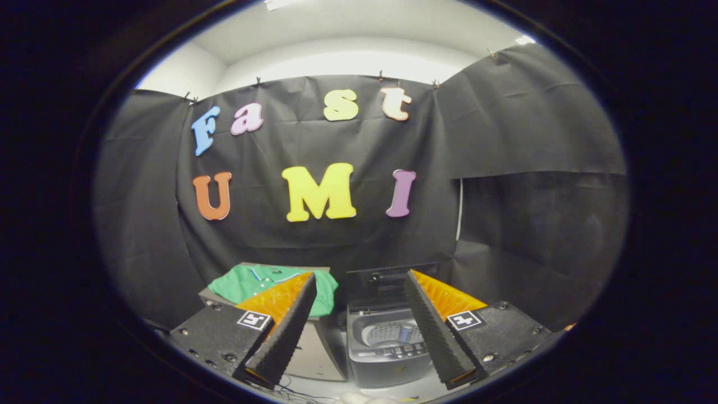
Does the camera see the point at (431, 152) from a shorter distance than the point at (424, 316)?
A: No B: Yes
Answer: A
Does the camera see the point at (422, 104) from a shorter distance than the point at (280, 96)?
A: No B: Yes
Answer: A
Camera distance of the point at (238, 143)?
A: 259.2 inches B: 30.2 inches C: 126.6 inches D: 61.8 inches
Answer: B
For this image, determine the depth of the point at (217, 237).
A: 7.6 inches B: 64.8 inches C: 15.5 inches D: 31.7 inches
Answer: D
